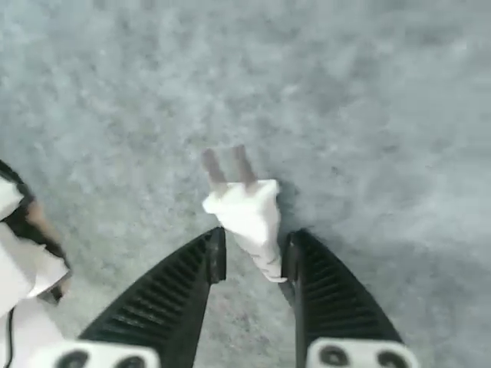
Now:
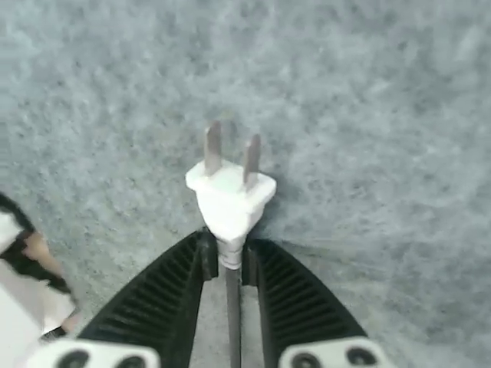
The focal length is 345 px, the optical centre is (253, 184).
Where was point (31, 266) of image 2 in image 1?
[31, 231]
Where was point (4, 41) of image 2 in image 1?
[3, 31]
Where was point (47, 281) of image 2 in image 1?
[44, 246]
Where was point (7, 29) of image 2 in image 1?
[5, 21]
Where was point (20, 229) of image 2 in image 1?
[20, 197]
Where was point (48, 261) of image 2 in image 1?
[47, 228]
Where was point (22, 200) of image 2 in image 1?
[21, 169]
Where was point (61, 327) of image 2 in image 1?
[59, 290]
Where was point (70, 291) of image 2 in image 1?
[65, 257]
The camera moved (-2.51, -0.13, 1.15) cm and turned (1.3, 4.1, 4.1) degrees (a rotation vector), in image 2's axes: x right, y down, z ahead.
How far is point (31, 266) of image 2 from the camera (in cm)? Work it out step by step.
In image 1: (31, 231)
Lens distortion: small
With the camera's turn undone = (31, 231) rotated by (-1.3, -4.1, -4.1) degrees = (-2, 259)
Shift in x = -2 - 31 = -33 px
Pixels from centre = -2 - 253 = -255 px
Depth = (focal length · move right - pixels from centre · move ahead) / shift = (345 · (-2.51) - (-255) · 1.15) / (-33) = (-865.95 - (-293.25)) / (-33) = -572.7 / (-33) = 17.4 cm
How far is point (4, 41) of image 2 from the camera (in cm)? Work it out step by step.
In image 1: (3, 31)
Lens distortion: small
With the camera's turn undone = (3, 31) rotated by (-1.3, -4.1, -4.1) degrees = (-45, 52)
Shift in x = -45 - 4 = -49 px
Pixels from centre = -45 - 253 = -298 px
Depth = (focal length · move right - pixels from centre · move ahead) / shift = (345 · (-2.51) - (-298) · 1.15) / (-49) = (-865.95 - (-342.7)) / (-49) = -523.25 / (-49) = 10.7 cm
